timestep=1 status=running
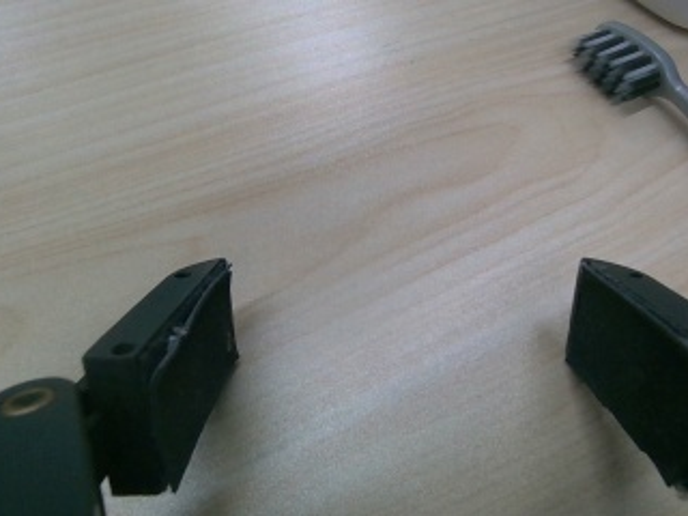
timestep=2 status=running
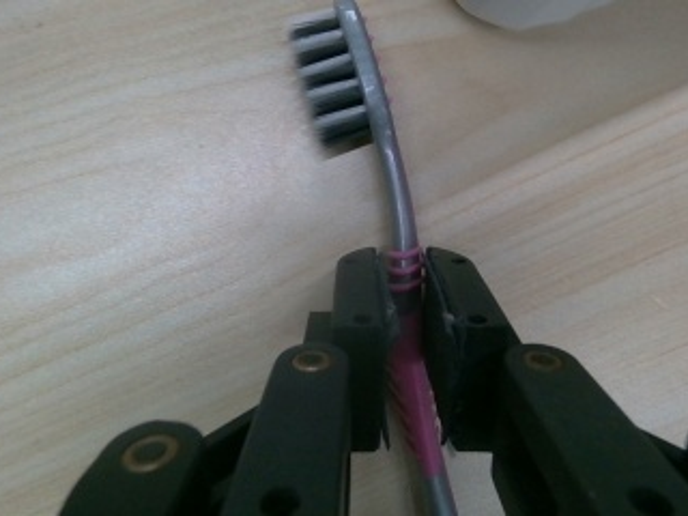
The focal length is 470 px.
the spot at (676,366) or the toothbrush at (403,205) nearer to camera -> the toothbrush at (403,205)
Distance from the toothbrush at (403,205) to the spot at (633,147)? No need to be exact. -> 7 cm
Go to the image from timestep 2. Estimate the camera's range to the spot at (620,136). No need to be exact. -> 12 cm
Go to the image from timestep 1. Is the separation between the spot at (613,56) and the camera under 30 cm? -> yes
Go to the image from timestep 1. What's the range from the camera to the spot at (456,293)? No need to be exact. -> 11 cm
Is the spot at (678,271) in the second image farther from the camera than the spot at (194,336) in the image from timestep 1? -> yes
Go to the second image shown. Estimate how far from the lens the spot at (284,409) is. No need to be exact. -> 6 cm
